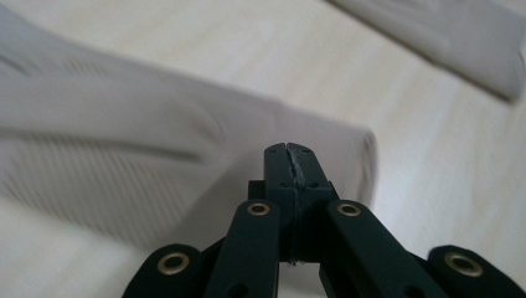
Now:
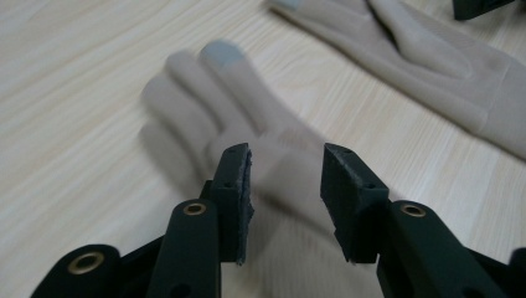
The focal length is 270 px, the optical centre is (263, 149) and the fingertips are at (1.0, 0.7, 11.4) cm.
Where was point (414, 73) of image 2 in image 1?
[377, 3]
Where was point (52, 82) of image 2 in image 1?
out of view
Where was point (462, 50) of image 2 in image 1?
out of view
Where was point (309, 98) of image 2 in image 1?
[269, 31]
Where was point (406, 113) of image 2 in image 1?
[366, 44]
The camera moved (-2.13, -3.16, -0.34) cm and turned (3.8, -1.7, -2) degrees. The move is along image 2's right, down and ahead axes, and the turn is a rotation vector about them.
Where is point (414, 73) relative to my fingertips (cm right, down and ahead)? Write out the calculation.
In image 1: (377, 3)
Lens distortion: small
Without the rotation = (377, 3) rotated by (-3.8, 1.7, 2) degrees = (387, 28)
Parallax in y = 28 - 73 = -45 px
Pixels from centre = 28 - 149 = -121 px
Depth = (focal length · move down - pixels from centre · move ahead) / parallax = (270 · (-3.16) - (-121) · (-0.34)) / (-45) = (-853.2 - 41.14) / (-45) = -894.34 / (-45) = 19.9 cm
Right of the camera ≈ 11.3 cm
Down from the camera ≈ -5.6 cm
Offset = (right, down, depth) - fingertips = (11.3, -5.6, 19.9) - (1.0, 0.7, 11.4) = (10.3, -6.3, 8.5) cm
Between the fingers? no
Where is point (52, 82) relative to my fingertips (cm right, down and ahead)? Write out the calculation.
In image 1: out of view, so can't triangulate
Depth by eye ≈ 16.9 cm
Right of the camera = (x - centre x) · depth / focal length = (52 - 263) · 16.9 / 270 = -13.2 cm
Down from the camera = (y - centre y) · depth / focal length = (82 - 149) · 16.9 / 270 = -4.2 cm
Offset = (right, down, depth) - fingertips = (-13.2, -4.2, 16.9) - (1.0, 0.7, 11.4) = (-14.2, -4.9, 5.5) cm
Between the fingers? no
